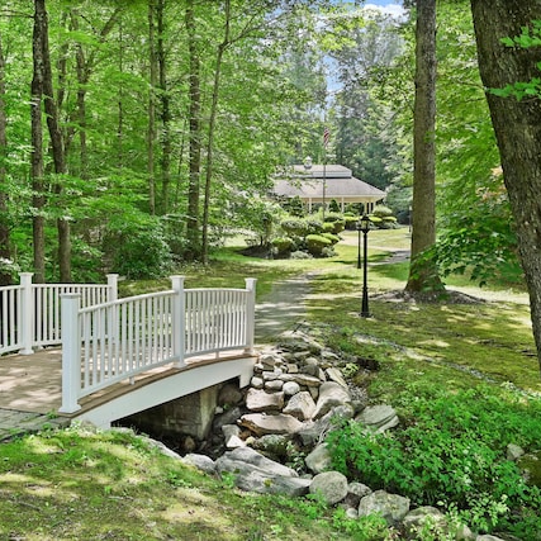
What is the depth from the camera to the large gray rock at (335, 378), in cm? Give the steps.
Edge pixels: (325, 372), (347, 385)
Physical span across the view ≈ 33.7 cm
Span in the image = sqrt((347 - 325)^2 + (385 - 372)^2) = 26 px
Focal length ≈ 570 px
Depth = focal length * physical span / span in the image = 570 * 33.7 / 26 = 738.8 cm
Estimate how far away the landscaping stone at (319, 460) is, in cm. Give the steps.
Edge pixels: (318, 444), (318, 473)
Physical span across the view ≈ 27.6 cm
Span in the image = 473 - 444 = 29 px
Depth = focal length * physical span / span in the image = 570 * 27.6 / 29 = 542.5 cm
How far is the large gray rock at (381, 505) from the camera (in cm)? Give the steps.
Edge pixels: (360, 500), (409, 510)
Physical span across the view ≈ 39.6 cm
Span in the image = sqrt((409 - 360)^2 + (510 - 500)^2) = 50 px
Depth = focal length * physical span / span in the image = 570 * 39.6 / 50 = 451.4 cm
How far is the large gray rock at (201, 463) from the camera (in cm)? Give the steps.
Edge pixels: (183, 456), (215, 472)
Physical span across the view ≈ 30.9 cm
Span in the image = sqrt((215 - 183)^2 + (472 - 456)^2) = 36 px
Depth = focal length * physical span / span in the image = 570 * 30.9 / 36 = 489.2 cm
